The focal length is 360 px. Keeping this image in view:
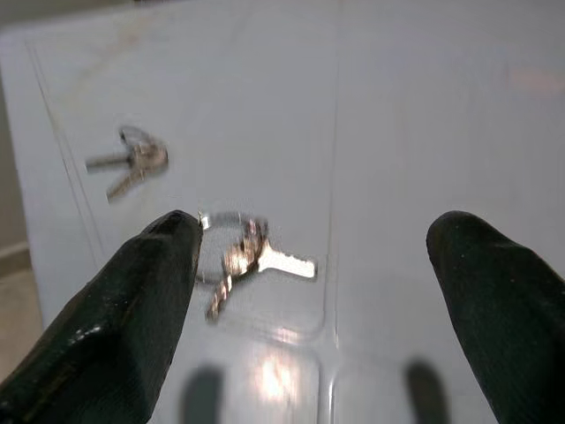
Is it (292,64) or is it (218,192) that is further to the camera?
(292,64)

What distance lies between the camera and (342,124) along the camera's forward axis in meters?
0.246

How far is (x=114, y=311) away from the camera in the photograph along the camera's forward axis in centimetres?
6.0

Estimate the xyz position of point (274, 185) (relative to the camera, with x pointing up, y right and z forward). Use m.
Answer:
(0.011, -0.004, 0.206)

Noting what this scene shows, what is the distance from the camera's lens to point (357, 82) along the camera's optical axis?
0.285m

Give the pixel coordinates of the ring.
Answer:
(237, 252)

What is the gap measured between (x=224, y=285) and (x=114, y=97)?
0.191m

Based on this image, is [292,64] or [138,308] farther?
[292,64]

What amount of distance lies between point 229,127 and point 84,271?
0.127 metres

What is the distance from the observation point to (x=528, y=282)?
67mm

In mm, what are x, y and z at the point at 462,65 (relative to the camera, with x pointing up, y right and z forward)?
(119, 155, 307)

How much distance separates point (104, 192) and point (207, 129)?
3.04 inches

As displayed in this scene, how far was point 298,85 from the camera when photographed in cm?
28.2

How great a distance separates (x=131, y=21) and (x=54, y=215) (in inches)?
10.57

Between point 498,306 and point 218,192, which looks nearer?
point 498,306

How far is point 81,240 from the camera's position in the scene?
0.595ft

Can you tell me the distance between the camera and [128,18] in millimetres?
379

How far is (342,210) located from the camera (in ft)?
0.633
